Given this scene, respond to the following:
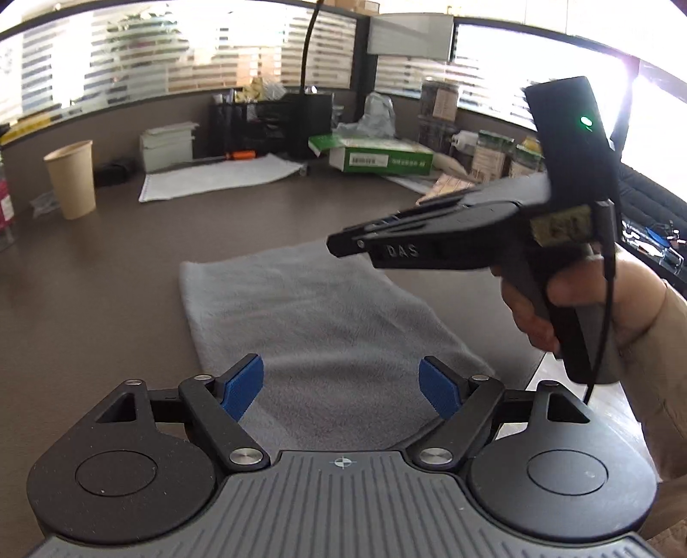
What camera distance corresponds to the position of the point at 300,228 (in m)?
0.321

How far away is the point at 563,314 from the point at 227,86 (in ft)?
2.190

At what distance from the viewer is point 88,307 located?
7.70 inches

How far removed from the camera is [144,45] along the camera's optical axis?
365 millimetres

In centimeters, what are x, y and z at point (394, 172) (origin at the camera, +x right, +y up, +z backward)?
(8.0, 18.1, -48.0)

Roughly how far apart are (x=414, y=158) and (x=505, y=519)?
0.508 m

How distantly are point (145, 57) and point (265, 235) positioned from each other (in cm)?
46.2

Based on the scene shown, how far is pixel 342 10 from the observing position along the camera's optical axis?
0.568 meters

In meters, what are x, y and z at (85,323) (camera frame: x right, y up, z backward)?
(-0.193, -0.027, -0.182)

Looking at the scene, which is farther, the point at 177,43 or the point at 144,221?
the point at 177,43

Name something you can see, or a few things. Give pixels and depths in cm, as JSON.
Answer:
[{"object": "grey towel", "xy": [322, 309], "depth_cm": 22.2}, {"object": "dark brown table", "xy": [107, 279], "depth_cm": 22.5}]

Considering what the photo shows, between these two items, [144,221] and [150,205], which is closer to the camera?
[144,221]

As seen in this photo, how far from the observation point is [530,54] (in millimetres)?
419

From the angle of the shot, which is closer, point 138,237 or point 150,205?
point 138,237

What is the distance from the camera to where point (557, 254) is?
0.121 meters

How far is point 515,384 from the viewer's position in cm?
18.1

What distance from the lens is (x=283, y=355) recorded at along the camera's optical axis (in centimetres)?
18.6

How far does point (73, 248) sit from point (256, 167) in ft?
1.010
